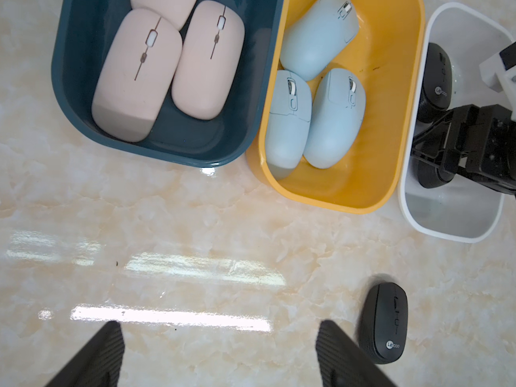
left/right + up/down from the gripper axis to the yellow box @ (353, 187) It's 16 centimeters to the right and 6 centimeters down in the gripper's frame.
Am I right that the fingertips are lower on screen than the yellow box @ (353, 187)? Yes.
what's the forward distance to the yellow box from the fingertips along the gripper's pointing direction 22 centimeters.
